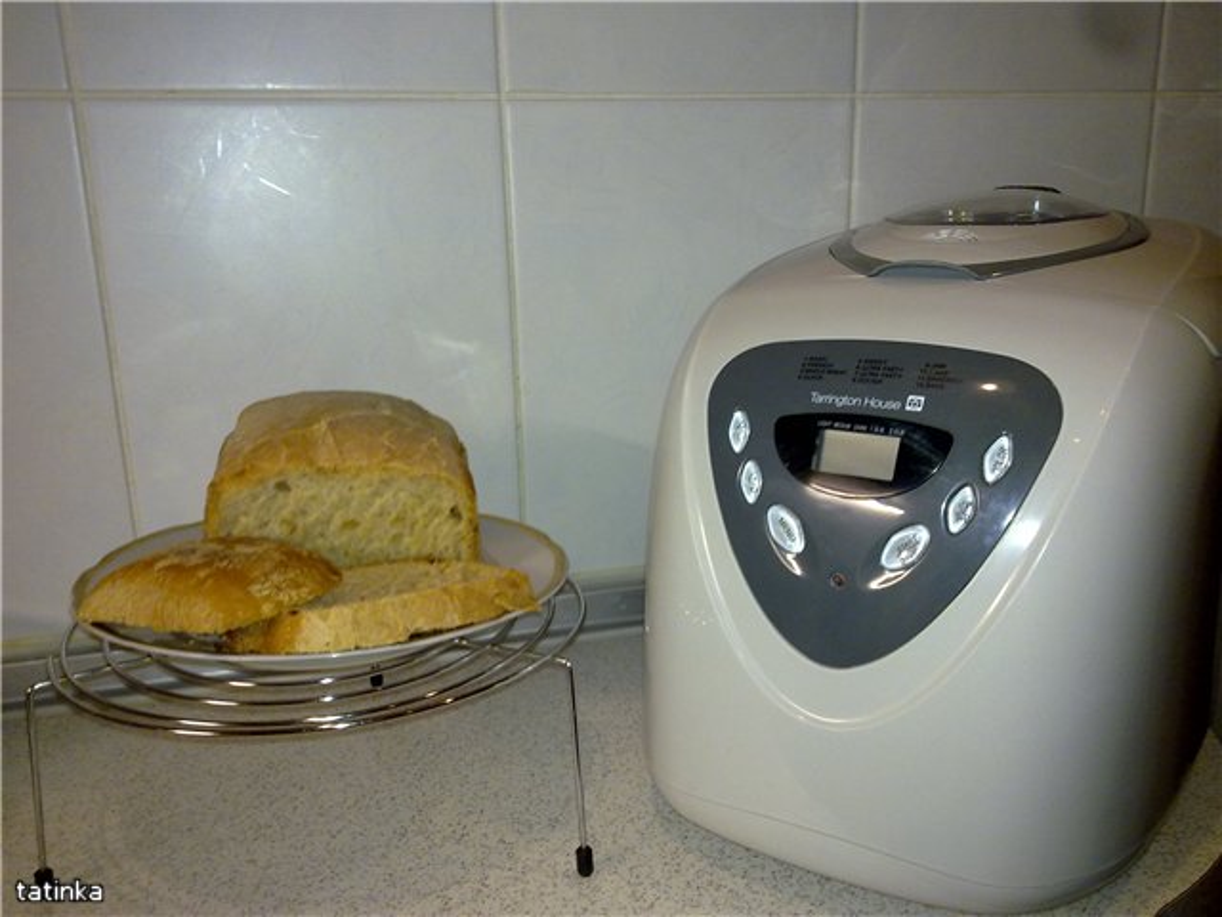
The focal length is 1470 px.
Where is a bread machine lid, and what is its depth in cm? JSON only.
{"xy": [988, 235], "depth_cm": 62.9}
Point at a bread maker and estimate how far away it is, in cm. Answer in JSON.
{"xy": [944, 549], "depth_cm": 56.5}
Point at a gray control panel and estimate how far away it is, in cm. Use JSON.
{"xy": [869, 482], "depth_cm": 58.4}
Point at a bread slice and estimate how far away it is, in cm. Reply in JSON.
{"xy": [392, 606], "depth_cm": 62.2}
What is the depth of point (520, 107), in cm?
79.3
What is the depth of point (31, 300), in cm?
75.6
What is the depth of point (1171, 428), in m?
0.556
